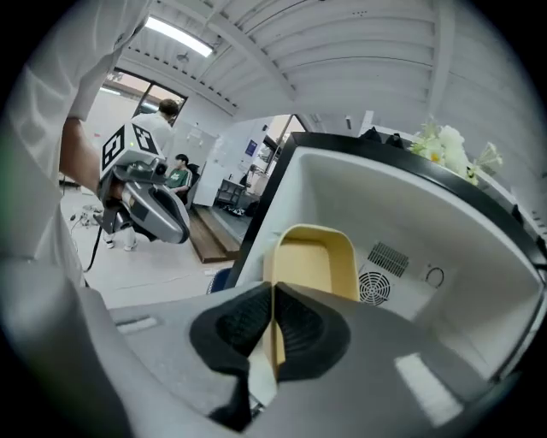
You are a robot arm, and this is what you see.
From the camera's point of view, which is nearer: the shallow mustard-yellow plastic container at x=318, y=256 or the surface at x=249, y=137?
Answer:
the shallow mustard-yellow plastic container at x=318, y=256
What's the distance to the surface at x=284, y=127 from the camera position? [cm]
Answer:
about 426.9 cm
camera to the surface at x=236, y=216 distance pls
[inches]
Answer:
about 147.6 in
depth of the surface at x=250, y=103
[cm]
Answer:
about 211.4 cm
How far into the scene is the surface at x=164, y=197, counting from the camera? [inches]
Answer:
about 6.1 in
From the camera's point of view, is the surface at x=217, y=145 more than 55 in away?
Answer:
yes
